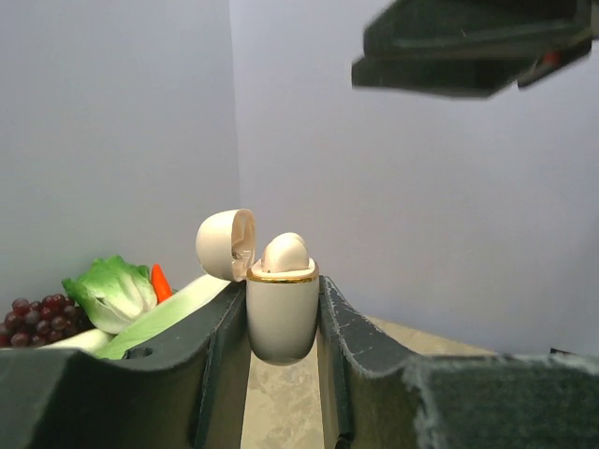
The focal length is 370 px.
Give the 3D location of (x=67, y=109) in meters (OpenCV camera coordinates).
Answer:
(-0.391, -0.193, 0.593)

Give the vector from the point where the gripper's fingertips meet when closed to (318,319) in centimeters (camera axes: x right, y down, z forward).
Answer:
(1.3, 0.6, -2.8)

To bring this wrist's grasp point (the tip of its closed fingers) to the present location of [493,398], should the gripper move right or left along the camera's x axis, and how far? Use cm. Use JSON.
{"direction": "right", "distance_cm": 2.5}

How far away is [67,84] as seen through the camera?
0.59 metres

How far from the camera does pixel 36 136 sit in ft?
1.84

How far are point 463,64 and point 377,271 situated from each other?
2.090 ft

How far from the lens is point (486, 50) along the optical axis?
0.479ft

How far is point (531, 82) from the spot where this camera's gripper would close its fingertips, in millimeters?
165

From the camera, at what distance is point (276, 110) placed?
84.9 cm

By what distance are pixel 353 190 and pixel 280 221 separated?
220 mm

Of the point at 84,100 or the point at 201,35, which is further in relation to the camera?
the point at 201,35

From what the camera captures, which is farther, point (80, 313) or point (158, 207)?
point (158, 207)

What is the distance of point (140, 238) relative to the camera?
74.0cm

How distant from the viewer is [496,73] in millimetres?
194

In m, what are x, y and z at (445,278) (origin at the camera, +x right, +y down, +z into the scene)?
(0.281, 0.102, 0.727)

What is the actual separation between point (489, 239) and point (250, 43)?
67.4cm

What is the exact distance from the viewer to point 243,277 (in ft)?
0.40

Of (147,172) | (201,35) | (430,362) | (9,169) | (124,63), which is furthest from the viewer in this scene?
(201,35)

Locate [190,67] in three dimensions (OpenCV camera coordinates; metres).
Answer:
(-0.249, -0.345, 0.783)

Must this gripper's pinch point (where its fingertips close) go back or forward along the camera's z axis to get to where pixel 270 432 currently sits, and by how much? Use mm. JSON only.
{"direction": "forward", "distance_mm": 339}

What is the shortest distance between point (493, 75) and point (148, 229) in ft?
2.31

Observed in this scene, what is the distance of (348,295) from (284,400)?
34.7cm

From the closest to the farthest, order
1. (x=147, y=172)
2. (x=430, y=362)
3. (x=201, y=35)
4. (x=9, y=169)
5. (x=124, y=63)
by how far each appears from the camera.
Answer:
(x=430, y=362), (x=9, y=169), (x=124, y=63), (x=147, y=172), (x=201, y=35)

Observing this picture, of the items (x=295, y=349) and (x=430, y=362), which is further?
(x=295, y=349)

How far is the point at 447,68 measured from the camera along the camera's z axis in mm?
200

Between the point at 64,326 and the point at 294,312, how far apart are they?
0.59 meters

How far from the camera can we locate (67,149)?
60.1 cm
